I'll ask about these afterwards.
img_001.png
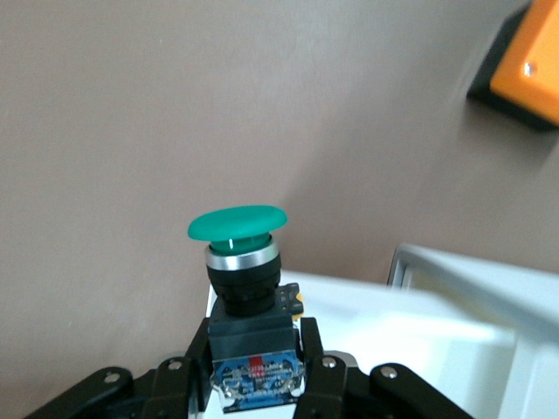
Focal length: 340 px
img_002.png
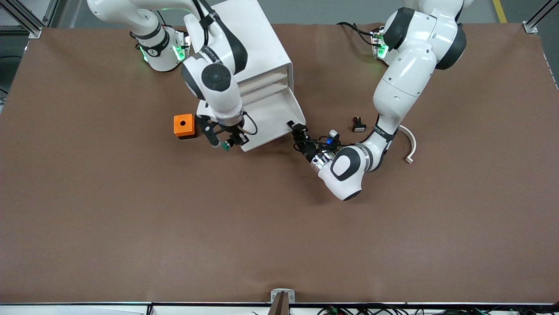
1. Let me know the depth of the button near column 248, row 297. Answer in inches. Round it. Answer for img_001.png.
5
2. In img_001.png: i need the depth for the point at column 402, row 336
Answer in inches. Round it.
10
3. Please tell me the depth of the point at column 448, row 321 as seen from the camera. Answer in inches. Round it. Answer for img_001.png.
10
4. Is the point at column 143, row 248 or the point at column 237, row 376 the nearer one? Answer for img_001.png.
point at column 237, row 376
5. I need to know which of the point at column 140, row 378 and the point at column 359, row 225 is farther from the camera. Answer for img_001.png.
point at column 359, row 225
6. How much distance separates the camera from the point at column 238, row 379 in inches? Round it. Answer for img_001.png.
5
